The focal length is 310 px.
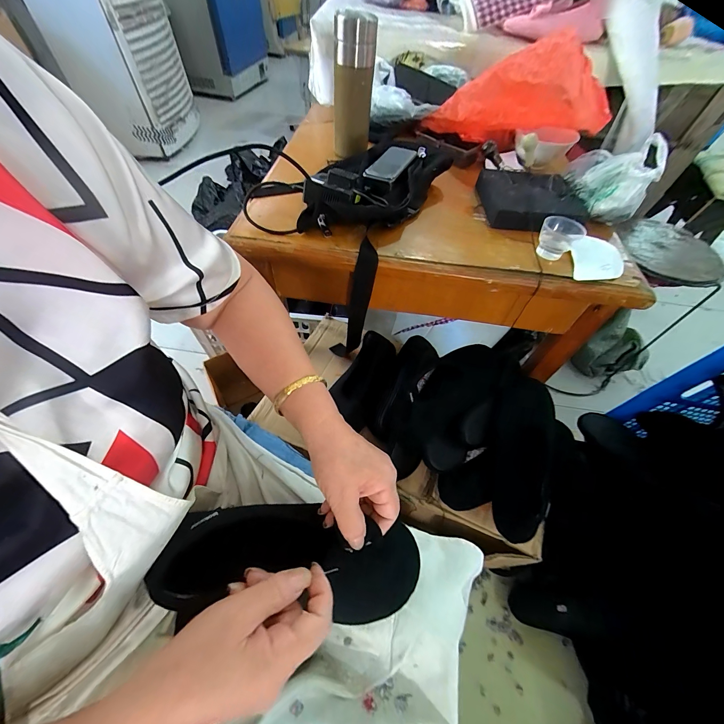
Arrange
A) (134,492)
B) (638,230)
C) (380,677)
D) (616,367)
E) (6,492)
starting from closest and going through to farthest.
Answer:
(6,492) → (134,492) → (380,677) → (638,230) → (616,367)

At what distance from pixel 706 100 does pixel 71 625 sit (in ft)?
4.701

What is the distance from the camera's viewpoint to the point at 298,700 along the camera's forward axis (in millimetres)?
297

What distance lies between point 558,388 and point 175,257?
44.14 inches

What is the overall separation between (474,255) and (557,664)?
2.712 ft

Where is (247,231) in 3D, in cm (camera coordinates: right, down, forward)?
(-17.0, -19.5, 45.7)

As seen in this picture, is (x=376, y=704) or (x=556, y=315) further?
(x=556, y=315)

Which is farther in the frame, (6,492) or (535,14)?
(535,14)

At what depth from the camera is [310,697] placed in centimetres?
30.8

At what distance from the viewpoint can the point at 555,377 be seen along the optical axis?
3.395 feet

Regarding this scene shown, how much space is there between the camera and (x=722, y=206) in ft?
4.361

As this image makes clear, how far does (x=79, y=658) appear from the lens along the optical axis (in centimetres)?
23.8

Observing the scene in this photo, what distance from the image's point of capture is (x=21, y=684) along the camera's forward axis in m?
0.203

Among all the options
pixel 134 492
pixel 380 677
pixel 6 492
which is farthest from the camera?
pixel 380 677

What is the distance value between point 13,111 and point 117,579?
0.925 feet

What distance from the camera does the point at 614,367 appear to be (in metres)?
0.988

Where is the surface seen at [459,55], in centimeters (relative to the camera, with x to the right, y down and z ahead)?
(20.8, -65.3, 65.2)

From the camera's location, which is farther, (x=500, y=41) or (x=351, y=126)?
(x=500, y=41)

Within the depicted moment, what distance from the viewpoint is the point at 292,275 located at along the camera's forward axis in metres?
0.484

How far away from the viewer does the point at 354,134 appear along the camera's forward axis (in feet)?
1.963

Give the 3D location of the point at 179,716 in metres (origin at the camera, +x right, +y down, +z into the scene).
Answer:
(-0.108, 0.211, 0.183)

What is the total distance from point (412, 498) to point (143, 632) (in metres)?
0.392

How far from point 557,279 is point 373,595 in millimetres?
456
